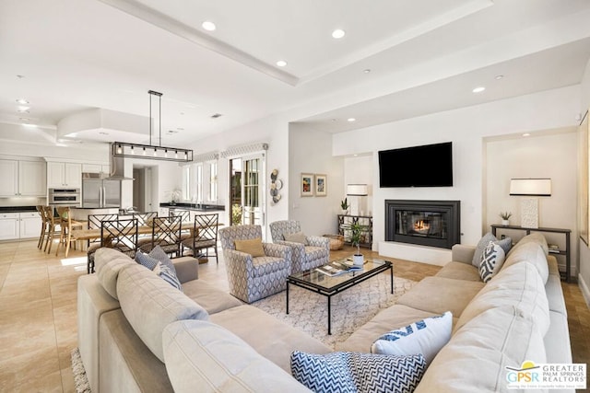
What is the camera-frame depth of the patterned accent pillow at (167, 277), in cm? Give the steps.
Edge pixels: (153, 269), (181, 288)
Real size across the view ≈ 25.5 cm
Size in pixels = √((181 − 153)² + (288 − 269)²) = 34 px
Focal length ≈ 280 px
Depth = focal length × real size ÷ size in pixels = 280 × 25.5 ÷ 34 = 210.0 cm
